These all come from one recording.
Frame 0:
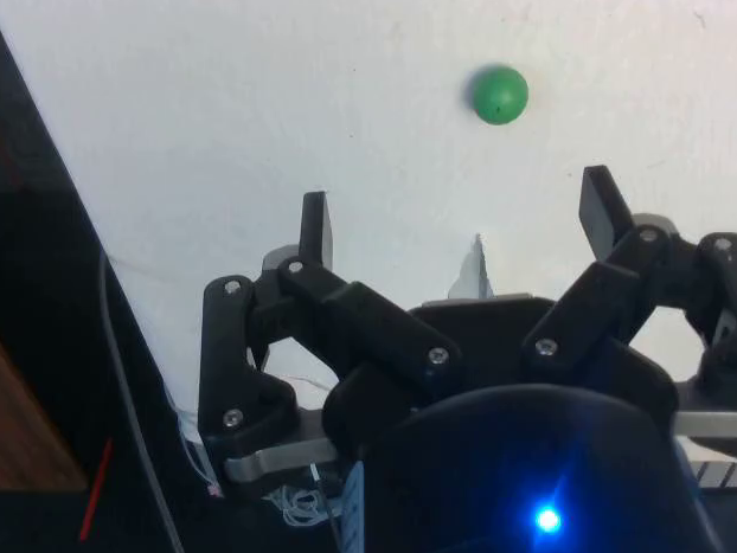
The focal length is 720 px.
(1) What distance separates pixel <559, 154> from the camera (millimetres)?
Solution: 632 millimetres
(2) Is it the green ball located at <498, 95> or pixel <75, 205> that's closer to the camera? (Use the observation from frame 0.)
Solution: the green ball located at <498, 95>
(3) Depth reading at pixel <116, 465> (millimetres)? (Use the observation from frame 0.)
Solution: 1188 millimetres
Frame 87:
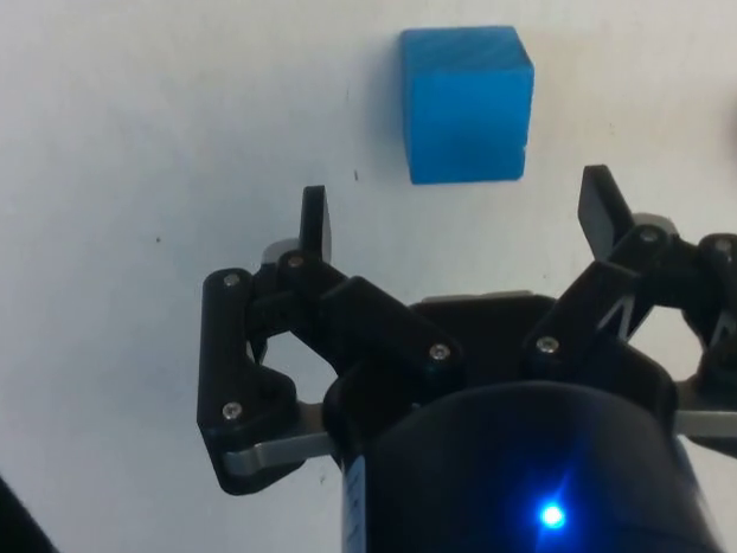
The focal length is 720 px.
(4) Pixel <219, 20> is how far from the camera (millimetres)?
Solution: 319 millimetres
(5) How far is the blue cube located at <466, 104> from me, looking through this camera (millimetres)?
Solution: 285 millimetres
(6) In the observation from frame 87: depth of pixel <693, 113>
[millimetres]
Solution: 348 millimetres
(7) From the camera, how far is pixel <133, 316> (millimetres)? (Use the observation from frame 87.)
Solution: 421 millimetres
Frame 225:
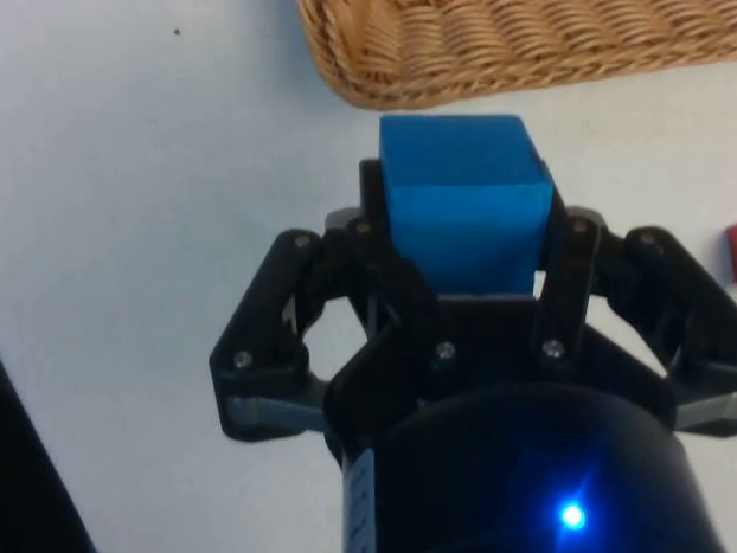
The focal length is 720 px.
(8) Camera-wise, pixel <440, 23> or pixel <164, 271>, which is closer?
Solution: pixel <440, 23>
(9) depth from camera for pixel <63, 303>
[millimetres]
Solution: 474 millimetres
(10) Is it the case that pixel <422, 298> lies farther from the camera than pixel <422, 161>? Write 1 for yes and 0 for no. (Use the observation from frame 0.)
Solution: 1
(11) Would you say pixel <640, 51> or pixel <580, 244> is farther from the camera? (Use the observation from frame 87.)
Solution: pixel <580, 244>
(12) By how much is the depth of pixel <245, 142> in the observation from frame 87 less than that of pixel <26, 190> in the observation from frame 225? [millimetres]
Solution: 70 millimetres
